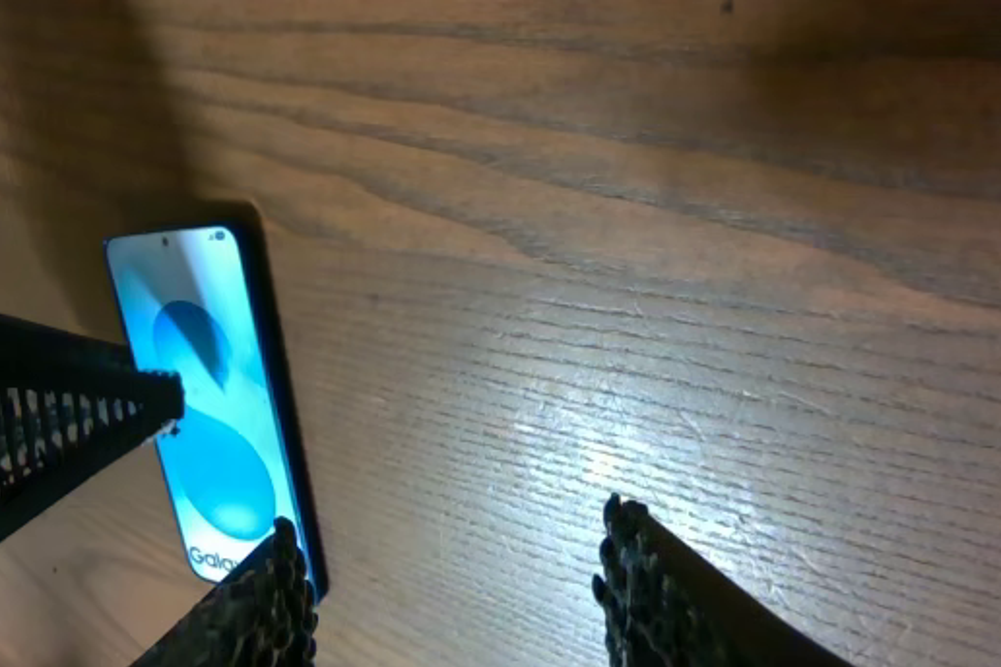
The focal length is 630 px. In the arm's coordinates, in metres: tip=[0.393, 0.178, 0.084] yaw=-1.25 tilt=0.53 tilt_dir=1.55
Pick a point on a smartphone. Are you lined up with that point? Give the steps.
Smartphone: at (193, 284)
Going straight down, the gripper lands at: (602, 395)
Error right in the picture ≈ -0.149 m
Error up in the picture ≈ 0.020 m
Picture right, in the arm's axes = (cos(yaw), sin(yaw)) = (cos(-1.25), sin(-1.25)) = (0.315, -0.949)
Picture up, in the arm's axes = (-sin(yaw), cos(yaw)) = (0.949, 0.315)
Move = error right * picture right + error up * picture up = -0.149 * (0.315, -0.949) + 0.020 * (0.949, 0.315) = (-0.028, 0.148) m
Target = tip + move = (0.393, 0.178) + (-0.028, 0.148) = (0.365, 0.326) m
Length of the move = sqrt((-0.028)^2 + 0.148^2) = 0.151 m
Lined up (within 0.02 m)? 0.151 >= 0.02, so no
